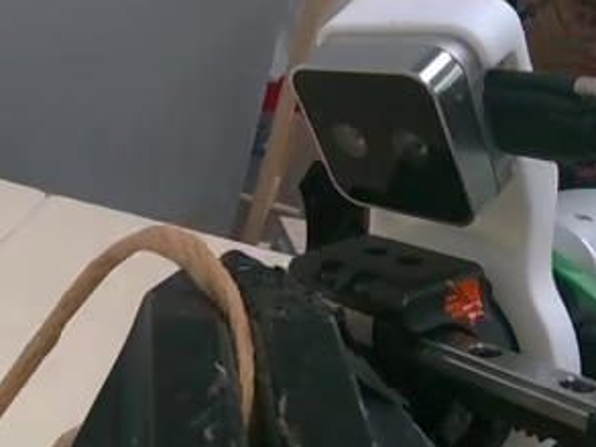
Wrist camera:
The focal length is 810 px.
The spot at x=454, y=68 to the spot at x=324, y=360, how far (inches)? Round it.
4

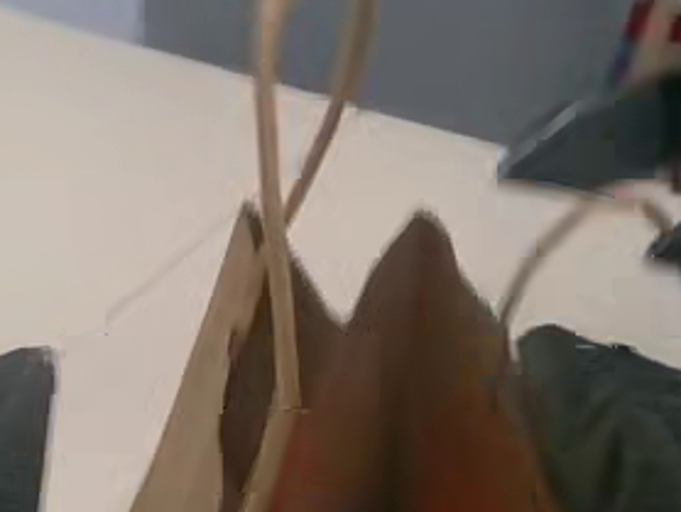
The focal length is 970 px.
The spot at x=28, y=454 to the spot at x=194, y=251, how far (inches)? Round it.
17

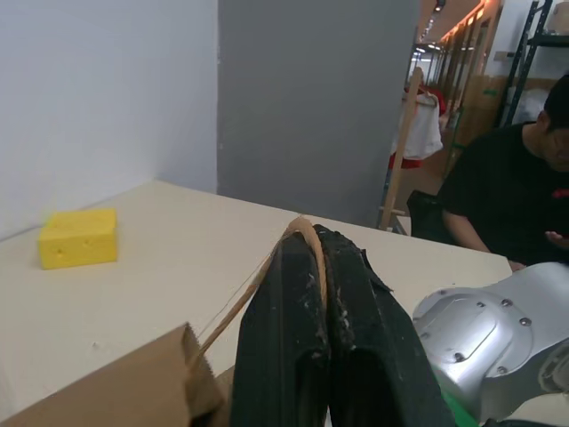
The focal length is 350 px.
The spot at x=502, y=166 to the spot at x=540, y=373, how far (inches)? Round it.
36

